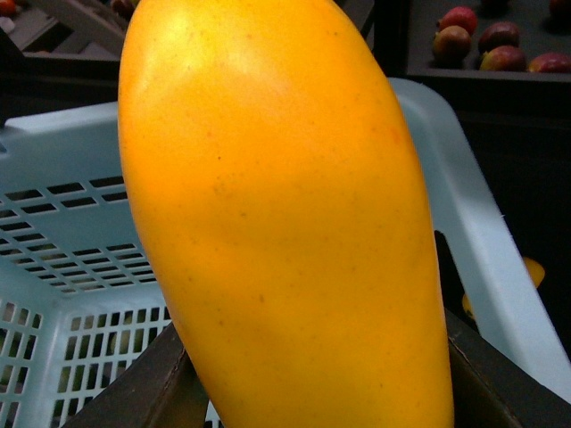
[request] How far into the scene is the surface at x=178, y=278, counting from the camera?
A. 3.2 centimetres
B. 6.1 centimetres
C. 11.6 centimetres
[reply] B. 6.1 centimetres
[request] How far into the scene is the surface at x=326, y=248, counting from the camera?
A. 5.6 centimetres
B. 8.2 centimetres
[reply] A. 5.6 centimetres
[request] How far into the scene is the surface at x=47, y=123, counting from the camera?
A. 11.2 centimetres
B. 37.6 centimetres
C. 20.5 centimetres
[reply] C. 20.5 centimetres
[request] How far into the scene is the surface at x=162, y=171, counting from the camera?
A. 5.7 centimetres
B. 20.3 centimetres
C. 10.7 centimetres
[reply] A. 5.7 centimetres
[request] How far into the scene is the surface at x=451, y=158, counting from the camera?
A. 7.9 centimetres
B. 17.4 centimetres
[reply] B. 17.4 centimetres
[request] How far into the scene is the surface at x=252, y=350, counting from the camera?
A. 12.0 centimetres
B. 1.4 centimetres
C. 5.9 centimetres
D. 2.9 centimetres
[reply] C. 5.9 centimetres
